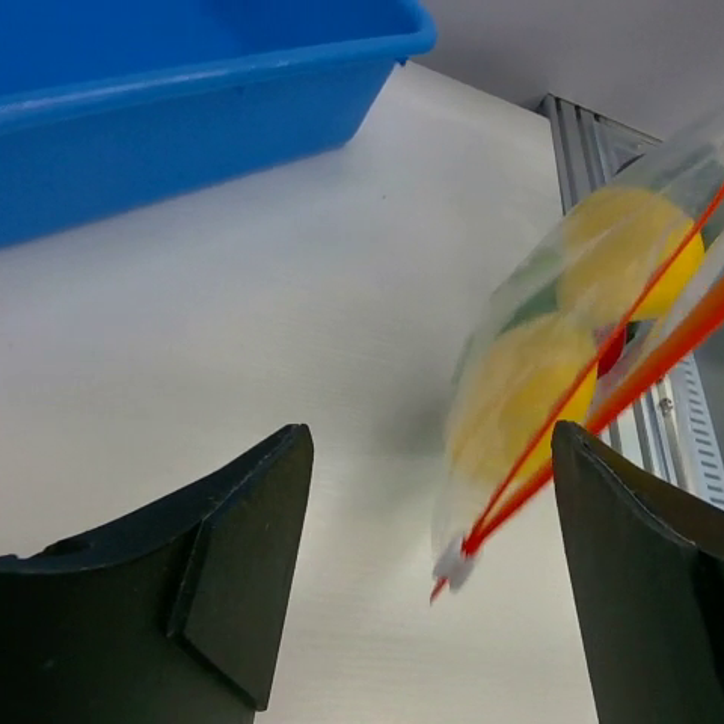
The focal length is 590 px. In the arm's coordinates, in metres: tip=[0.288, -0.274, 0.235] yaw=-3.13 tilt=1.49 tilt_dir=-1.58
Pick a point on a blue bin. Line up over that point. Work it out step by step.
Blue bin: at (83, 112)
Where the gripper would land: (290, 618)
Gap right in the picture ~ -0.154 m
Gap up in the picture ~ 0.200 m
Picture right, in the arm's axes = (cos(yaw), sin(yaw)) = (cos(-3.13), sin(-3.13)) = (-1.000, -0.012)
Picture up, in the arm's axes = (-sin(yaw), cos(yaw)) = (0.012, -1.000)
Move = gap right * picture right + gap up * picture up = -0.154 * (-1.000, -0.012) + 0.200 * (0.012, -1.000) = (0.156, -0.198) m
New position = tip + move = (0.288, -0.274) + (0.156, -0.198) = (0.444, -0.472) m
Length of the move = sqrt(0.156**2 + (-0.198)**2) = 0.252 m
Lined up to begin with (within 0.02 m)? 0.252 >= 0.02, so no
